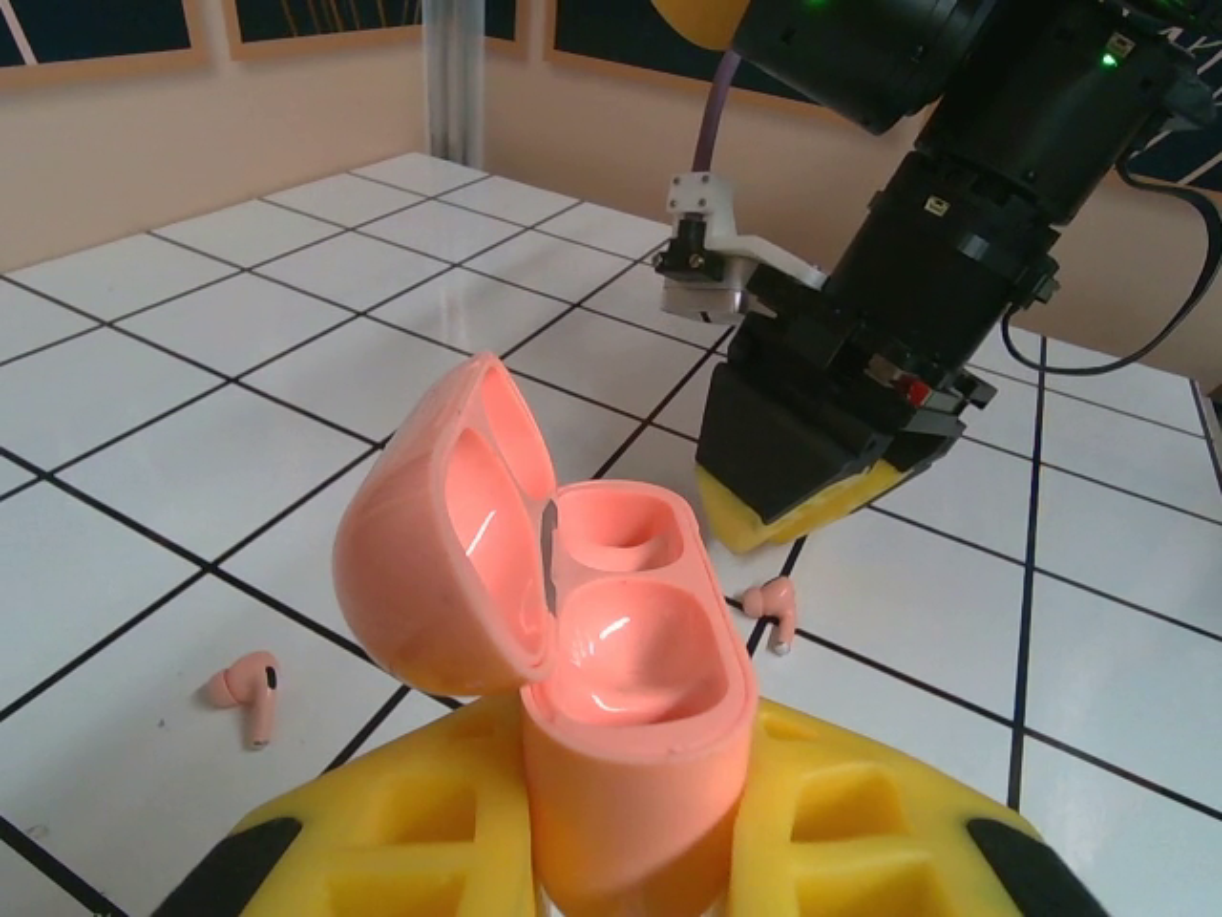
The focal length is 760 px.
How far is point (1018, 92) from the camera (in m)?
0.222
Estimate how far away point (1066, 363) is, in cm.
53.1
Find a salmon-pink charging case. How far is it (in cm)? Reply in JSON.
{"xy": [621, 807], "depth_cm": 6.2}
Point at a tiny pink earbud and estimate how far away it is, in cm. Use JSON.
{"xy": [774, 600], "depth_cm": 30.6}
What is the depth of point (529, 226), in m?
0.625
